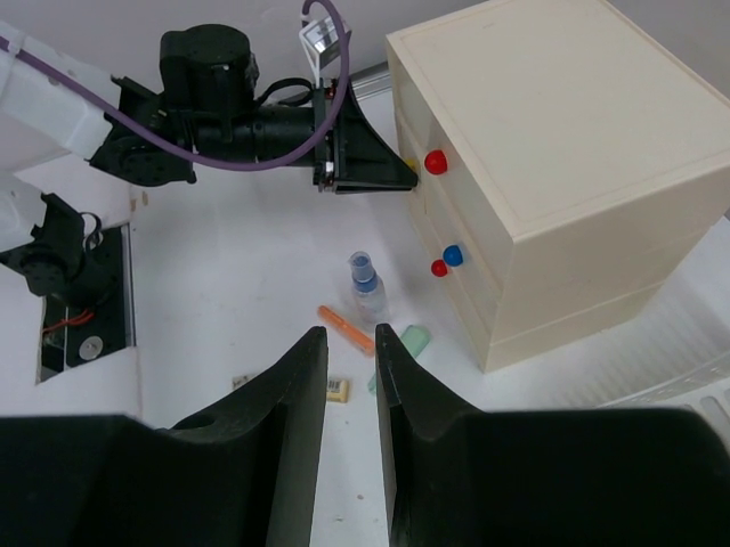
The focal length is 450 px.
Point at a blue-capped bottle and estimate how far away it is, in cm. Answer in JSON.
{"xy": [368, 290], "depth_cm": 42.1}
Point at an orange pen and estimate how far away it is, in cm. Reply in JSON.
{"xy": [358, 339], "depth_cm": 48.1}
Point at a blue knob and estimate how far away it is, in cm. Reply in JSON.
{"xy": [452, 253], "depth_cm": 39.1}
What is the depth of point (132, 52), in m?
0.67
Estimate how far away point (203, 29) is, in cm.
35.5
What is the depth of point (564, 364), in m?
0.45
